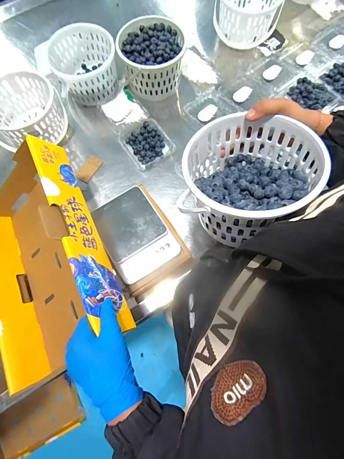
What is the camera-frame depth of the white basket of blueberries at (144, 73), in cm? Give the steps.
Edges: (150, 15), (150, 101)
Physical span across the view ~ 23.7 cm
Span in pixels = 101 - 15 = 86 px
Focal length ~ 250 px
Distance = focal length * physical span / span in pixels = 250 * 23.7 / 86 = 68.9 cm
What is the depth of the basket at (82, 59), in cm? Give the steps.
Edges: (86, 22), (86, 106)
Physical span across the view ~ 23.0 cm
Span in pixels = 106 - 22 = 84 px
Distance = focal length * physical span / span in pixels = 250 * 23.0 / 84 = 68.5 cm
